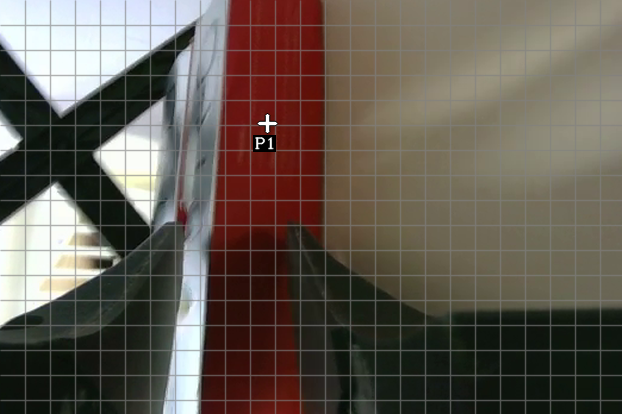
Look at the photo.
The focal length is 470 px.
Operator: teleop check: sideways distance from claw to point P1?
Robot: Right 0.5 inches
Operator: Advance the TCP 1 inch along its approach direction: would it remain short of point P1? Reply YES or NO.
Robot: YES
